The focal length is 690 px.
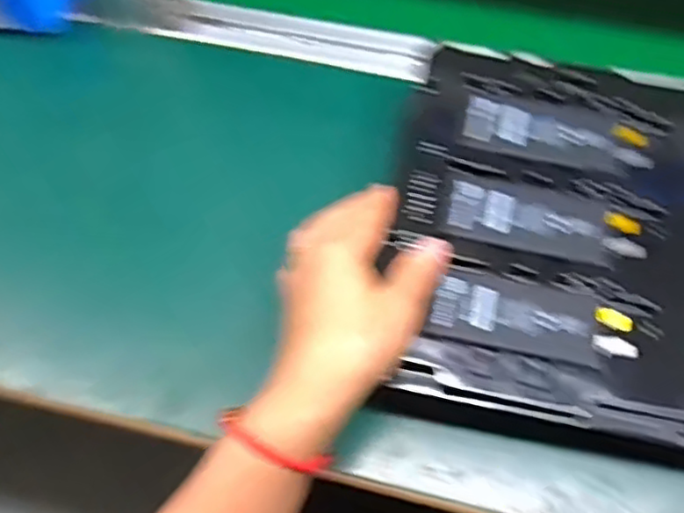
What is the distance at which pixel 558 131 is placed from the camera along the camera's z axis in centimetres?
43.4

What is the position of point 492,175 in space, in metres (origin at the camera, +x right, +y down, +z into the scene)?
(0.093, -0.048, 0.423)

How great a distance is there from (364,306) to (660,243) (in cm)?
18.5

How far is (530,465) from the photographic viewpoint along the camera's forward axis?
1.321 feet

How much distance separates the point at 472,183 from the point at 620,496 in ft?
0.67

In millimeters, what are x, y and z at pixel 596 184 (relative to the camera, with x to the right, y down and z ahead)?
(154, -42, 415)

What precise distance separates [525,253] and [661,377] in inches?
3.95

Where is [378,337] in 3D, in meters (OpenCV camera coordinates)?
(0.020, 0.042, 0.348)

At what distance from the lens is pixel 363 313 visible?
34.9cm

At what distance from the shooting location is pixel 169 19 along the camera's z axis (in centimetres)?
55.2

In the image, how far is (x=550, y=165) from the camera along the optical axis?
42.4cm

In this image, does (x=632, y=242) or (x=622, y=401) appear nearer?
(x=622, y=401)

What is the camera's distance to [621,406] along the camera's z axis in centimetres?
36.5

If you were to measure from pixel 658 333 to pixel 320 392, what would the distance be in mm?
191

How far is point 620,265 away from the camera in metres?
0.40

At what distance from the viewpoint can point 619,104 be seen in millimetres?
440

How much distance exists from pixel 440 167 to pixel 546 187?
0.213 ft

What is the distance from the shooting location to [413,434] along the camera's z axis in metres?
0.41

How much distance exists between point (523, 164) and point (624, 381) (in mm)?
142
